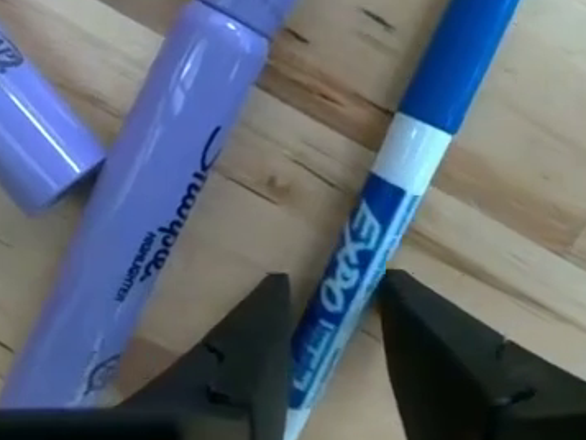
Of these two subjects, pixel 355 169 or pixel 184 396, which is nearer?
pixel 184 396

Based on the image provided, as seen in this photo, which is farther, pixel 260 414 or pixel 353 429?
pixel 353 429

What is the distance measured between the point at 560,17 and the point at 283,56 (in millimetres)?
49

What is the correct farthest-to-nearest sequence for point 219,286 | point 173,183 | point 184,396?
1. point 219,286
2. point 173,183
3. point 184,396

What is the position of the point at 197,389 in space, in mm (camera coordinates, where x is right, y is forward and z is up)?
(-11, 62, -20)

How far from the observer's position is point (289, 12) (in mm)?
90

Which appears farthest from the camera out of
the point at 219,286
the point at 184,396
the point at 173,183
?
the point at 219,286

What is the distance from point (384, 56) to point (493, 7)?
0.02 meters

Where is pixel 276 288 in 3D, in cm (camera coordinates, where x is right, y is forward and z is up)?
(-0.3, 9.6, -1.2)

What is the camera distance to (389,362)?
0.10m

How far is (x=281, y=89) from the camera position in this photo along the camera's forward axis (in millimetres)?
94

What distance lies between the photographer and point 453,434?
0.07 meters

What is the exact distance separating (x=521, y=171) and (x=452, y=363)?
45mm

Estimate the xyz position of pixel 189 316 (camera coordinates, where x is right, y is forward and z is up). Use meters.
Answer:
(-0.020, 0.106, -0.019)

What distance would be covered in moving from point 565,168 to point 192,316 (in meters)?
0.08

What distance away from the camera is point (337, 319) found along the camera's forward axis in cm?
9.6

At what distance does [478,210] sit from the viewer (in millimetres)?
100

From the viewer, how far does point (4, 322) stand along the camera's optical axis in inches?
4.21

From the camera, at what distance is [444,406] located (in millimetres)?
73

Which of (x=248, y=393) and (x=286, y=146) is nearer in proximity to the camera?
(x=248, y=393)

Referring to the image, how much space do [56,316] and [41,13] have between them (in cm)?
5.2

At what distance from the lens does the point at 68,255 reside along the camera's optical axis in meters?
0.09
